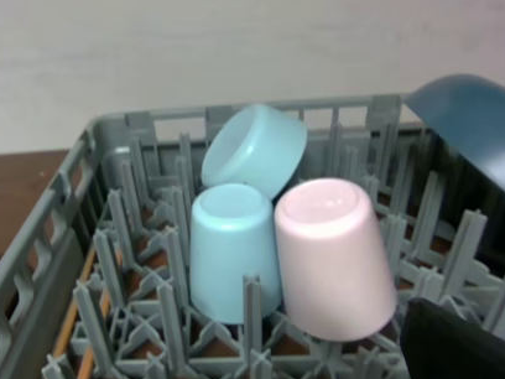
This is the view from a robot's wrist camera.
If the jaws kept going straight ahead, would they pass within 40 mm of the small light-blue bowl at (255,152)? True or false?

False

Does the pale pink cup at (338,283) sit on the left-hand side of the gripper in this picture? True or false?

False

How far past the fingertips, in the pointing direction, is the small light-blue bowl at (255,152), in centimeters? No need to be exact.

Approx. 26 cm

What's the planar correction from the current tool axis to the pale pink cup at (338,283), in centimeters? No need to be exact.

Right 8 cm, down 7 cm

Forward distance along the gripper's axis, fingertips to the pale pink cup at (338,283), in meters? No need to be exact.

Approx. 0.12 m

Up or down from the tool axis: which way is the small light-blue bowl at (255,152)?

Down

